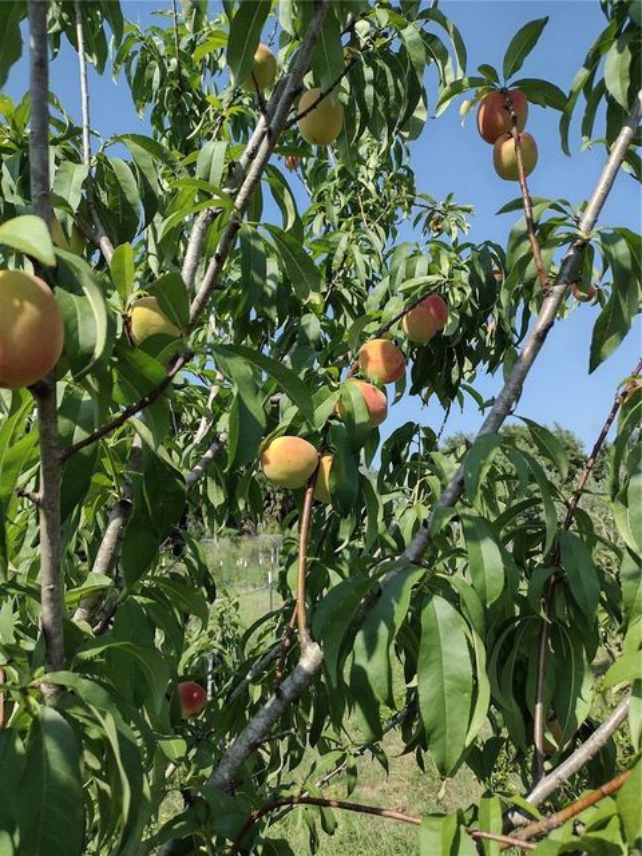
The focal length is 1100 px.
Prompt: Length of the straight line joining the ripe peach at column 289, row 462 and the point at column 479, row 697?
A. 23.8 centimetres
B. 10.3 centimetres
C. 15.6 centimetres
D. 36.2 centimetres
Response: D

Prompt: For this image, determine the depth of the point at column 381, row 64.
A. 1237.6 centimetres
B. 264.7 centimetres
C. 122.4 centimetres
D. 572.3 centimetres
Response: C

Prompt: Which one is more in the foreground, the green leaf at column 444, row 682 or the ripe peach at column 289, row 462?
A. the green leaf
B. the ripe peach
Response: A

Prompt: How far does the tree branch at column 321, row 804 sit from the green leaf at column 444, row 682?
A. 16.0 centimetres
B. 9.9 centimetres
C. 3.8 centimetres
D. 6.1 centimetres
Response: A

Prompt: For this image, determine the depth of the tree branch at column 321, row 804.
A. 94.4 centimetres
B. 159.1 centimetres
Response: A

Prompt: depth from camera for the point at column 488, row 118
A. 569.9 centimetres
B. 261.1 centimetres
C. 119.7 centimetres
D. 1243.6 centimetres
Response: C

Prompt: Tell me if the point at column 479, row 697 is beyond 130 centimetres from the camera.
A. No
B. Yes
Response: A

